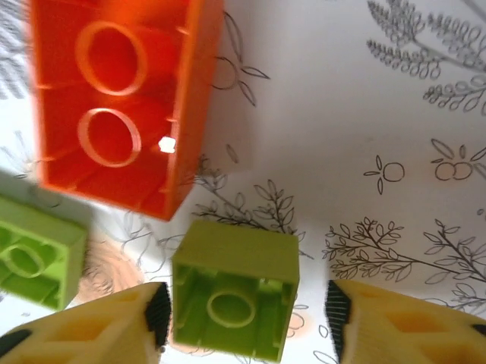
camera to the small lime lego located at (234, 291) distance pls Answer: 7.6 centimetres.
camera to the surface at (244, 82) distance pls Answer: 7.5 centimetres.
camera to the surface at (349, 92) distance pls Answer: 7.2 centimetres.
